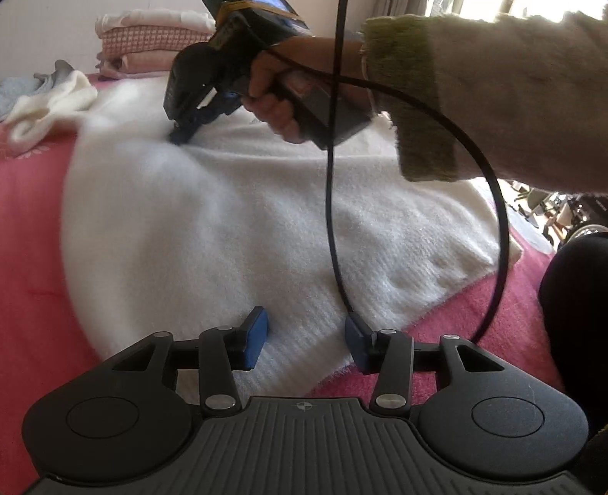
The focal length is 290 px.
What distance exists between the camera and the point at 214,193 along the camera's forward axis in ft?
0.683

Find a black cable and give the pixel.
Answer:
[329, 197]

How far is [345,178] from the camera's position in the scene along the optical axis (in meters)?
0.273

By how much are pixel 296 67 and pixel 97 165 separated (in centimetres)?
17.7

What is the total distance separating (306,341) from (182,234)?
9.9 cm

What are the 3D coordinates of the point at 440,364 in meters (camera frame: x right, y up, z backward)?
(0.045, -0.038, -0.081)

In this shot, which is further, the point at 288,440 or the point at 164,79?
the point at 164,79

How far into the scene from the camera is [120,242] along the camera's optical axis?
0.148 metres

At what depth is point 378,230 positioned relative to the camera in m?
0.219

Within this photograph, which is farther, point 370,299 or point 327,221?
point 327,221

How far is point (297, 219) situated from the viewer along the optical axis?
209 mm

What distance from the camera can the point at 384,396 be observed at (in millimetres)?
64

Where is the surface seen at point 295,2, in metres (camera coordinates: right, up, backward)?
(-0.054, 1.397, -1.207)

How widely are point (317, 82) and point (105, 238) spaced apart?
16.9 cm

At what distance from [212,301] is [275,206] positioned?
9.6cm

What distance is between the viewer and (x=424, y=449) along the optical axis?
0.045m

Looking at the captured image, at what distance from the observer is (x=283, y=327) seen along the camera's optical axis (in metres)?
0.143

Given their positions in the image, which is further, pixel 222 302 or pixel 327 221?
pixel 327 221
